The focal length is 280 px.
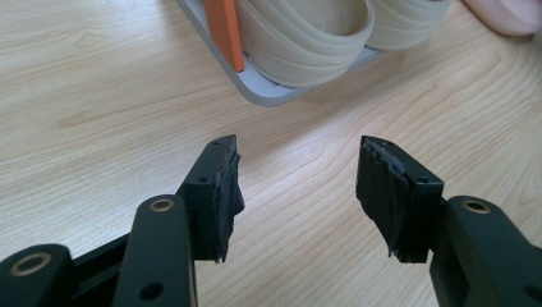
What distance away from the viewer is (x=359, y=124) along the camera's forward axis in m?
0.23

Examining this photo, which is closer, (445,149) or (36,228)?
(36,228)

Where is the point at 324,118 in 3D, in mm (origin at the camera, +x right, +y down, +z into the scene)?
(42, -28, 223)

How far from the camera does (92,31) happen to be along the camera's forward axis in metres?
0.20

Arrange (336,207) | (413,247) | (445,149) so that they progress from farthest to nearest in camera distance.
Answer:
(445,149) → (336,207) → (413,247)

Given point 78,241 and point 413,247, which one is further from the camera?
point 78,241

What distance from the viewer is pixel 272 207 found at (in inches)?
7.19

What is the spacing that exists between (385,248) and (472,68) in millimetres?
245

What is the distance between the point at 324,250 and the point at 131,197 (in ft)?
0.41

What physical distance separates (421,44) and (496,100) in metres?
0.10

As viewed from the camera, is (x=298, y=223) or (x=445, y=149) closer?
(x=298, y=223)

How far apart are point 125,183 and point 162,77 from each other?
0.08 metres

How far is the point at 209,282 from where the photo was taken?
155 millimetres

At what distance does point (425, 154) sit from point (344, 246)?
0.12 metres

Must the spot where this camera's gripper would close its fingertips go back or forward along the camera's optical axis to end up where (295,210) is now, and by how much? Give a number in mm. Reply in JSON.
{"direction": "forward", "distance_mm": 74}

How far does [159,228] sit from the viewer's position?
2.49 inches

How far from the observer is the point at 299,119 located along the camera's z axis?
21.7 centimetres

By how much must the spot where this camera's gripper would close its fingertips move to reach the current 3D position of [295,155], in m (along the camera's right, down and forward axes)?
(0.008, -0.001, 0.091)

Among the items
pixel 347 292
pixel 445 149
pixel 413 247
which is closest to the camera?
pixel 413 247

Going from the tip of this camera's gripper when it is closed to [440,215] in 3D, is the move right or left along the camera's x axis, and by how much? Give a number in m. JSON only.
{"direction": "right", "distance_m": 0.036}

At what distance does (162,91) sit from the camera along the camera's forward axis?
0.639 ft

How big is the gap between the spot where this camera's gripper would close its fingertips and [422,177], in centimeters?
4.8

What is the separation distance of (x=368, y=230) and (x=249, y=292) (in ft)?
0.30

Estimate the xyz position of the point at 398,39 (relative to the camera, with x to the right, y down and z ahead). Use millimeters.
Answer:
(109, -98, 237)

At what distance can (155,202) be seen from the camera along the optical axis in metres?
0.07

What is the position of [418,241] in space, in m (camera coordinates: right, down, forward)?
(0.042, 0.025, 0.078)

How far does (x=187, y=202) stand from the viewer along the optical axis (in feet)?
0.25
